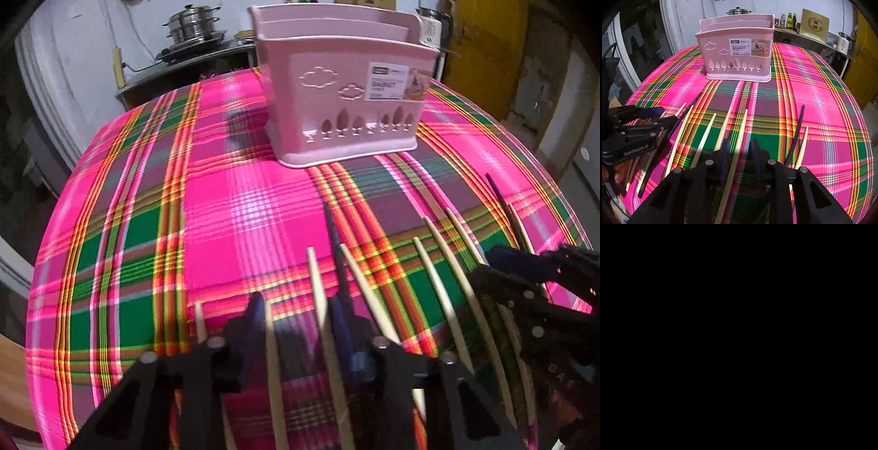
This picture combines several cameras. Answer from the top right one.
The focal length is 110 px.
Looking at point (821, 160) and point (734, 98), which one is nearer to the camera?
point (821, 160)

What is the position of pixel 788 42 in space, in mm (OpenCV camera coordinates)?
(626, -922, 1009)

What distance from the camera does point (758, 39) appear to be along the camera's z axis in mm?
137

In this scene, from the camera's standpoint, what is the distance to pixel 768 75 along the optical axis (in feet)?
0.647

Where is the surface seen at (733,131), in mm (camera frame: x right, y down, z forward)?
(-8, 22, 139)

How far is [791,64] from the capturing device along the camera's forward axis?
0.250m

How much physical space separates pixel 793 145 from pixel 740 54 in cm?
16.8

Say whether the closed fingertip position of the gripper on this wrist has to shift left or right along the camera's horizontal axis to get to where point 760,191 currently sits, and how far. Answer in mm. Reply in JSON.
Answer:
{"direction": "right", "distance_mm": 21}

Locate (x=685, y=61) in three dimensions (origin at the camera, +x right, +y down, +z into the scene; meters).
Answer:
(-0.200, -0.204, 0.325)

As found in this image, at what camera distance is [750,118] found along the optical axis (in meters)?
0.149

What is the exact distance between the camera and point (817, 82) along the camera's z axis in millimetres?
196

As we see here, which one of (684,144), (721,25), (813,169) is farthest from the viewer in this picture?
(721,25)

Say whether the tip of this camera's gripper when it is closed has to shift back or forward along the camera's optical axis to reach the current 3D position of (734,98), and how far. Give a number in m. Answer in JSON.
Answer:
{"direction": "forward", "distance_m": 0.048}

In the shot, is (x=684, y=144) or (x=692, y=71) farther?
(x=692, y=71)

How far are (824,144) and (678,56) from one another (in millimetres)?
609

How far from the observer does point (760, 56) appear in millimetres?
162

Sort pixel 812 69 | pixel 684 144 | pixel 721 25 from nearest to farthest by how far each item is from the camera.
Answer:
pixel 684 144
pixel 721 25
pixel 812 69

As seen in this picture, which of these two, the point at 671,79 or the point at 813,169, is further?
the point at 671,79

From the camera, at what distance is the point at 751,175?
10.4 cm

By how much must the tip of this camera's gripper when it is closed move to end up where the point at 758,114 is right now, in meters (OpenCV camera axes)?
(0.026, -0.038, 0.023)

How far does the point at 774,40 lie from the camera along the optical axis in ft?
3.447

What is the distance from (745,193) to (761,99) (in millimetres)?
137

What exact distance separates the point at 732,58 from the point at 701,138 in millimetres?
149

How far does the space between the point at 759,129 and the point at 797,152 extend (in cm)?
5.9

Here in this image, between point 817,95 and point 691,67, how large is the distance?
339 mm

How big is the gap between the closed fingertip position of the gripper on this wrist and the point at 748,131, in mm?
21

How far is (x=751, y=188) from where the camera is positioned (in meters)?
0.094
